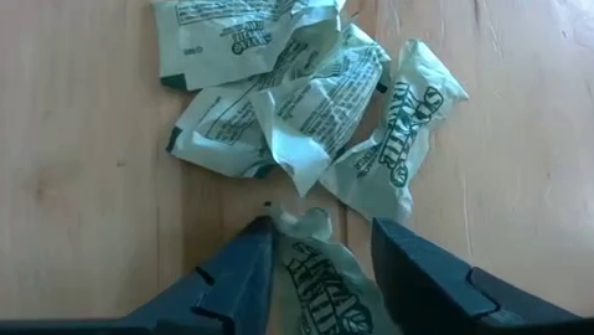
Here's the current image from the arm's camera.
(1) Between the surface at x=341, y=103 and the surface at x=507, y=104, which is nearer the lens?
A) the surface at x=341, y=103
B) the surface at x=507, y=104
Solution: A)
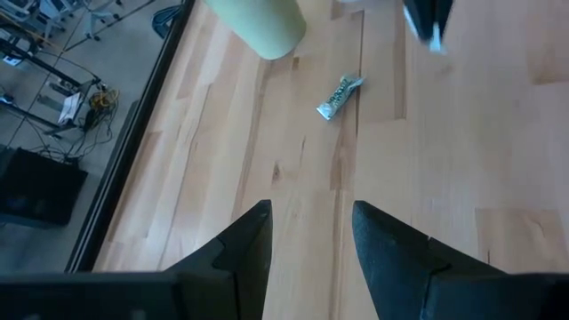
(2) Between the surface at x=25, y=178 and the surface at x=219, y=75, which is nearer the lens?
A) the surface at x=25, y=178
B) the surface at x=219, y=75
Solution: B)
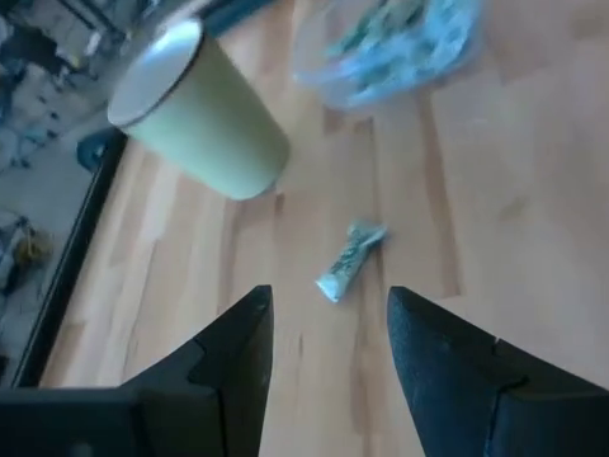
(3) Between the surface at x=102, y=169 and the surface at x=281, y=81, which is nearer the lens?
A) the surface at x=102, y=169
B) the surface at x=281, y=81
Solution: B)
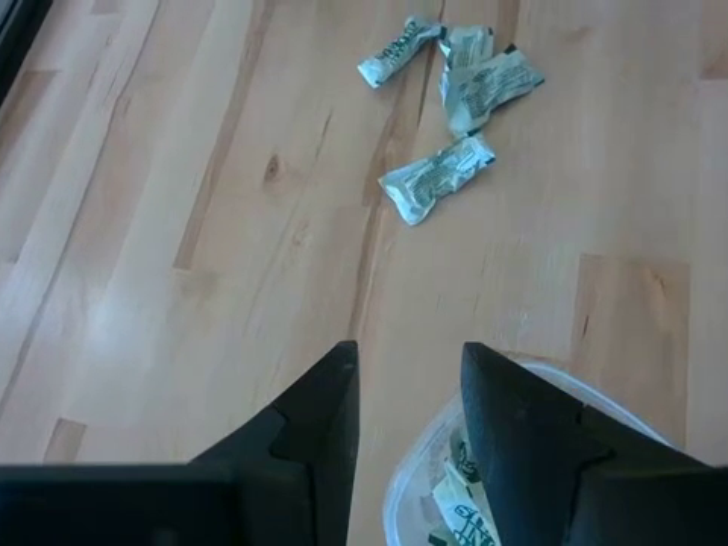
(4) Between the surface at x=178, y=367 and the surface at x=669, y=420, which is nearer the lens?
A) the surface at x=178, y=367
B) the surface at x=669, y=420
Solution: B)
